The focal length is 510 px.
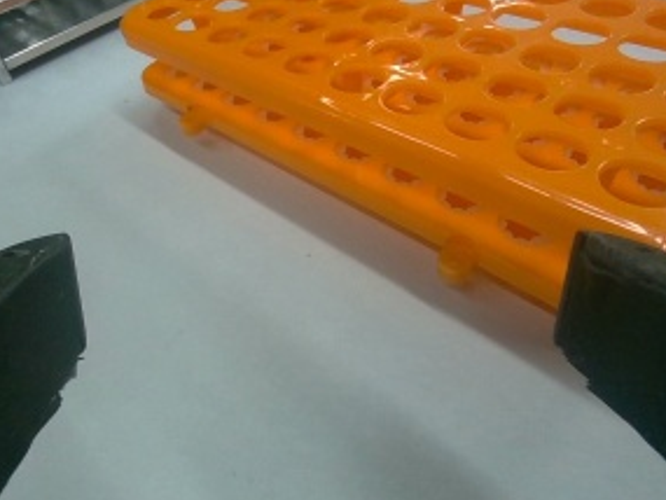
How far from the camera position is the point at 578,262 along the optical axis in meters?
0.081

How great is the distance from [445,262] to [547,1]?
0.125 meters

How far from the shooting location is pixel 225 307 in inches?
6.87

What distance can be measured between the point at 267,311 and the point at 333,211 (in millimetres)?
53

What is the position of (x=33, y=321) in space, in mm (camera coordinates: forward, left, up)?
(70, 44, -10)

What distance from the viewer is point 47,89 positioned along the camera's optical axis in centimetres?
28.5

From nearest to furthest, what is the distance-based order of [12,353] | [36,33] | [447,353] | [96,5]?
[12,353] < [447,353] < [36,33] < [96,5]

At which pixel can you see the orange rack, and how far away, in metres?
(510,106), 0.159 metres

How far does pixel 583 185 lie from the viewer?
0.135 metres

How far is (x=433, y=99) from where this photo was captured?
0.169m

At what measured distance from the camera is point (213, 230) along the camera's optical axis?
0.200m

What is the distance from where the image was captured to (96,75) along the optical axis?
0.292 meters

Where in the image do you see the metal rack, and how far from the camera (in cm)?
(8,12), 28.1 cm

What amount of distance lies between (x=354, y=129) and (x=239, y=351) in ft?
0.265

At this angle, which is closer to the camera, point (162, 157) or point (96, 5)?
point (162, 157)

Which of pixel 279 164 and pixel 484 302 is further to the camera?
pixel 279 164

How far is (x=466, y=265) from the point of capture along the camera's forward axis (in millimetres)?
162

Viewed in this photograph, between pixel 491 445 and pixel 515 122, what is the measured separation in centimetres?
9.1

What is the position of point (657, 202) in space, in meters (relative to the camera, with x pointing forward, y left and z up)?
(0.133, -0.079, 0.012)
